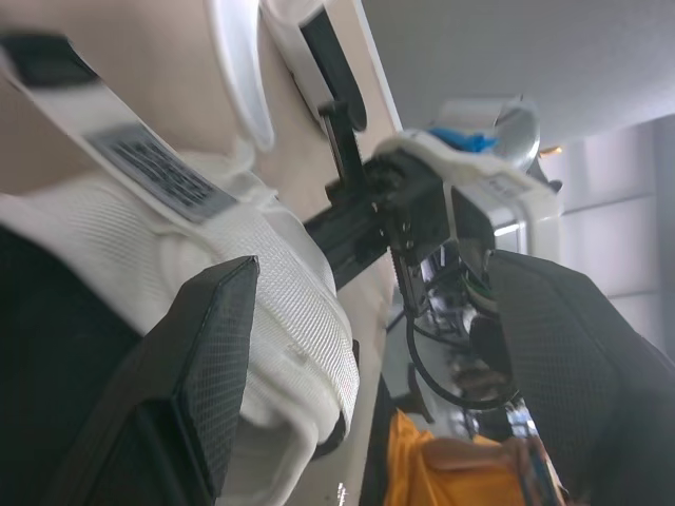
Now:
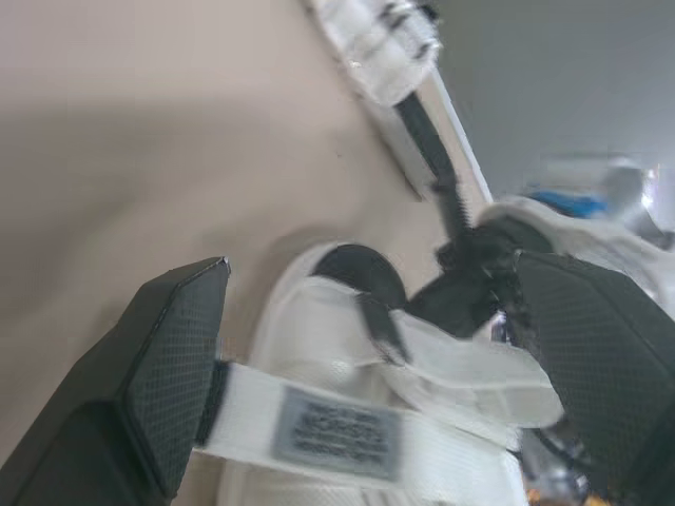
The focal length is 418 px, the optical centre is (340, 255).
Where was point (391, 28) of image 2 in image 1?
out of view
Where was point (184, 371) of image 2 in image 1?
on the gripper
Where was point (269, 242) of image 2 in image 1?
hidden
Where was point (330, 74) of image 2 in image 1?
out of view
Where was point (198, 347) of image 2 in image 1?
on the gripper
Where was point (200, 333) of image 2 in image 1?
on the gripper
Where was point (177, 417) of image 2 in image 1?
on the gripper
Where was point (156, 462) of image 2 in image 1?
on the gripper
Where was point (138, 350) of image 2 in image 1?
on the gripper
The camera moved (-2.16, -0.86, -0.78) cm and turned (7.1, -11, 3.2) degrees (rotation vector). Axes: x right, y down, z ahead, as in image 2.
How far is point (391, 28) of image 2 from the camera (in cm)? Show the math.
Same point in image 1: out of view, so can't triangulate
Depth ≈ 33.1 cm
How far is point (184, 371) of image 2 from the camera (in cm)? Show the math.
Same point in image 1: it moves with the camera, so can't triangulate
Depth ≈ 7.3 cm
